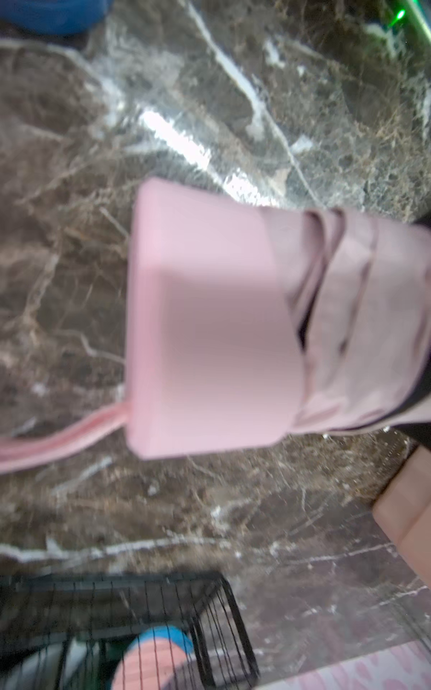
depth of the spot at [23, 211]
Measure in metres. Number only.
0.115
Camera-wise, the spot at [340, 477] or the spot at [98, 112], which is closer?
spot at [98, 112]
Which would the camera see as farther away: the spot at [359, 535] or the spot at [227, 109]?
spot at [359, 535]
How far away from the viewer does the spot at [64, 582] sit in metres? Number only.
0.194
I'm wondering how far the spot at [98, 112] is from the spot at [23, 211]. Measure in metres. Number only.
0.056
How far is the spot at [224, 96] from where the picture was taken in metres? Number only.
0.124
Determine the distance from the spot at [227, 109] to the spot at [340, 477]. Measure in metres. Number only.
0.328
